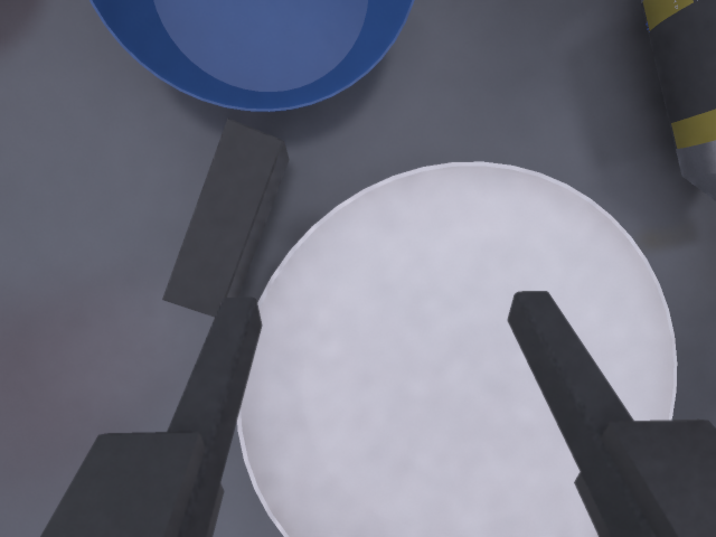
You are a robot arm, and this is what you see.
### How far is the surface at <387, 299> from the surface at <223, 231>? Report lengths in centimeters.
9.2 cm

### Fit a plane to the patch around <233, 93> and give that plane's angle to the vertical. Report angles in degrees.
37°

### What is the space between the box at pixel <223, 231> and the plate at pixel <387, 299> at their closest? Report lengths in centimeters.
1.1 cm

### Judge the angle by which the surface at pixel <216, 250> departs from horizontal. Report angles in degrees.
0°

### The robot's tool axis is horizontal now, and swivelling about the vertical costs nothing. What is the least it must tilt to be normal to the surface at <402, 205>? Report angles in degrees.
66°

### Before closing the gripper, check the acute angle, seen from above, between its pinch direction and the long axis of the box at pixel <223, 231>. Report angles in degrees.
68°

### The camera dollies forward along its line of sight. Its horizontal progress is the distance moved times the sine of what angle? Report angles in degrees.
8°

